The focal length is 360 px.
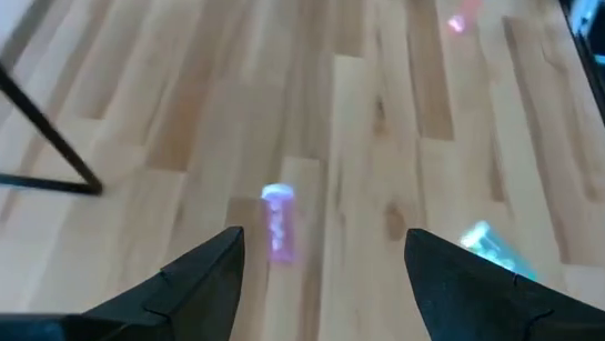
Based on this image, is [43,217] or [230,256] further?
[43,217]

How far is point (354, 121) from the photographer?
0.38 meters

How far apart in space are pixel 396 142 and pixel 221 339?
320mm

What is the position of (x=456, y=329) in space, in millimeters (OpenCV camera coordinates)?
(35, 36, 79)

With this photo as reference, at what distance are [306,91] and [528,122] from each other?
0.822 ft

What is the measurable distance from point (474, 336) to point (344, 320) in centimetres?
23.2

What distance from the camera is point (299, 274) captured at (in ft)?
0.98

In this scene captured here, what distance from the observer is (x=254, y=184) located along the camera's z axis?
33.5cm

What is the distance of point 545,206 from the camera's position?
354 mm

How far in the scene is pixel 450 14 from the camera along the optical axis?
1.567 ft

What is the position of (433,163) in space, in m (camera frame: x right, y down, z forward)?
(0.132, -0.007, 0.365)

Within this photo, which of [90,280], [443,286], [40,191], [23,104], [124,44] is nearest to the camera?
[443,286]

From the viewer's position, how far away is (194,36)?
41.6cm

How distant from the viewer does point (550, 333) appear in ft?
0.18

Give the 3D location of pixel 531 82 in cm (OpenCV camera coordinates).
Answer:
(27.4, -10.5, 43.4)

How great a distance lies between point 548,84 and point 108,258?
1.672 feet

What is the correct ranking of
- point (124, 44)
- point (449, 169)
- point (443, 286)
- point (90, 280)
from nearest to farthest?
point (443, 286)
point (90, 280)
point (449, 169)
point (124, 44)

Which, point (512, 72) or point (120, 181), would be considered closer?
point (120, 181)

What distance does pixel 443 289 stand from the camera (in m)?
0.09

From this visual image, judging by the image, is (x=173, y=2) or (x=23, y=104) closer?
(x=23, y=104)

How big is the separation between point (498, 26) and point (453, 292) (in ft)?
1.66

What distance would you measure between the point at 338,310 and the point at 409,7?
39.3cm

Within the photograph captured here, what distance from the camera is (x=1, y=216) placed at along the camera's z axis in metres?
0.30
